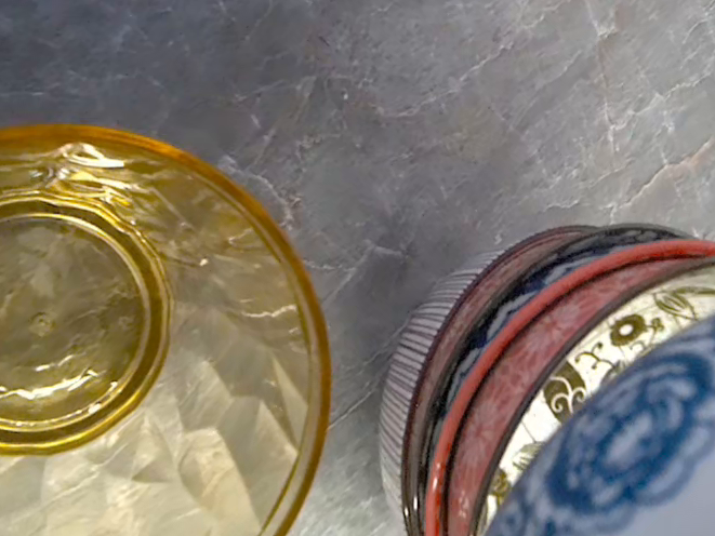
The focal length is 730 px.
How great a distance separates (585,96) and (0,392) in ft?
0.702

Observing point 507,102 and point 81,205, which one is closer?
point 81,205

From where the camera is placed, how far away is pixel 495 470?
0.143 metres

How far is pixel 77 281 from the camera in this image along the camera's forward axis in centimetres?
20.2

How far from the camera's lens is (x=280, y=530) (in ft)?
0.444

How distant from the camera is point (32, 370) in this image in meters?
0.199

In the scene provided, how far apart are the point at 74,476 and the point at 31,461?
1.1 cm

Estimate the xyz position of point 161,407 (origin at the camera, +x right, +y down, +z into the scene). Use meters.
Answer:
(-0.053, 0.036, 0.213)

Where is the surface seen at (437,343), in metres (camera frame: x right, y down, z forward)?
(0.021, 0.017, 0.181)

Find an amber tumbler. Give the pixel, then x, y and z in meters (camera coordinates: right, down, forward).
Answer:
[24,410], at (-0.083, 0.034, 0.198)

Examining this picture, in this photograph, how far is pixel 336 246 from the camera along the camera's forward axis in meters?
0.235

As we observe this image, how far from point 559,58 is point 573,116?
2.1 cm

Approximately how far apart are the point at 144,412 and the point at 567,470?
158 mm

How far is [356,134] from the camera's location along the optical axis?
234 mm

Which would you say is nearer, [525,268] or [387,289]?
[525,268]

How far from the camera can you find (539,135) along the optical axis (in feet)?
0.871

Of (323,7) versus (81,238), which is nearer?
(81,238)

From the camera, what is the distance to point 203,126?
214 mm
